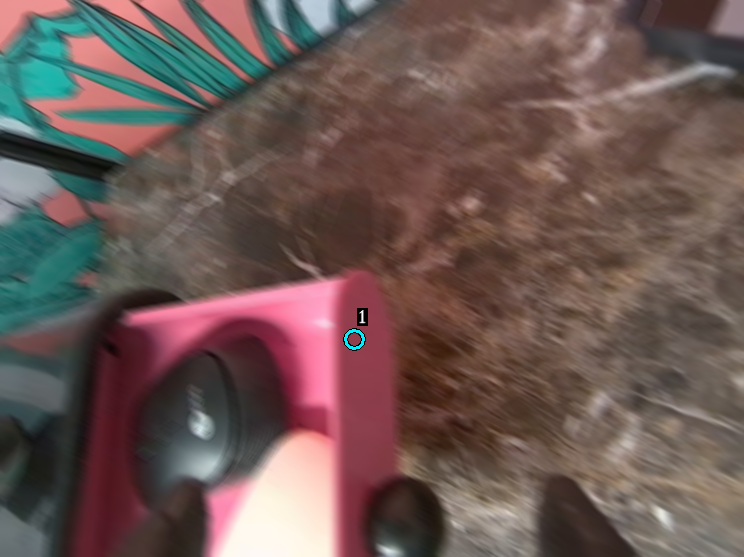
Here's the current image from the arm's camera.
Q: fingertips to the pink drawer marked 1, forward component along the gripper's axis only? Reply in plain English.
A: 10 centimetres in the pointing direction.
